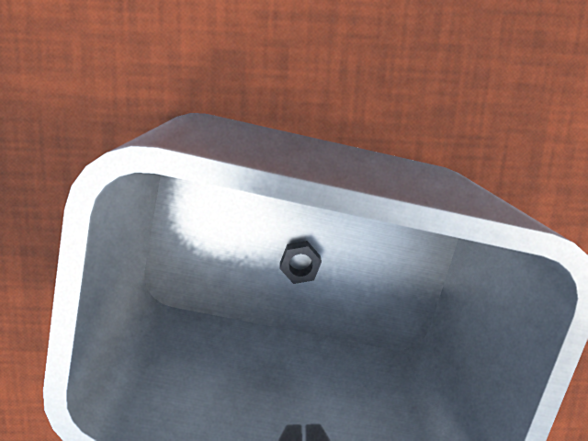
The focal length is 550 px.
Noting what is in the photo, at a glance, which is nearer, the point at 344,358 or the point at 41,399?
the point at 344,358

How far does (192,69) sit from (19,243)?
88 mm

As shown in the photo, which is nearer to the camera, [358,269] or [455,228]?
[455,228]

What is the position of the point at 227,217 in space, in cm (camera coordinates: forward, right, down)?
(19.4, -2.3, -0.1)

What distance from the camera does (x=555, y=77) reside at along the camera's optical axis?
18.7 centimetres

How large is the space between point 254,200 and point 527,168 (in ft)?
0.319

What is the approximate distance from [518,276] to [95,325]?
113 mm

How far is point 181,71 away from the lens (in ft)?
0.600

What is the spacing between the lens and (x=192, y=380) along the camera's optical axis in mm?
161

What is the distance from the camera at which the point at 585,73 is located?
18.7cm

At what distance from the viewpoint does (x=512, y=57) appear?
0.185 metres

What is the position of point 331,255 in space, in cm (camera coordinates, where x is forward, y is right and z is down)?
(19.9, 1.3, 1.3)

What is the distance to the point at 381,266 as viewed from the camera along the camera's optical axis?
0.658 feet

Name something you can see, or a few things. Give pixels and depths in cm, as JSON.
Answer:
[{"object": "bin", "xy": [325, 349], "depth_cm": 19.8}, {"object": "nut", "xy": [301, 273], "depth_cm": 19.6}]

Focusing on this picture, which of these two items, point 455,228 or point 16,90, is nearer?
point 455,228

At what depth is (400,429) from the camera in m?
0.161

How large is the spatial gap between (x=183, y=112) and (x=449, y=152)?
0.093m

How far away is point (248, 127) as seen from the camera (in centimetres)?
17.7
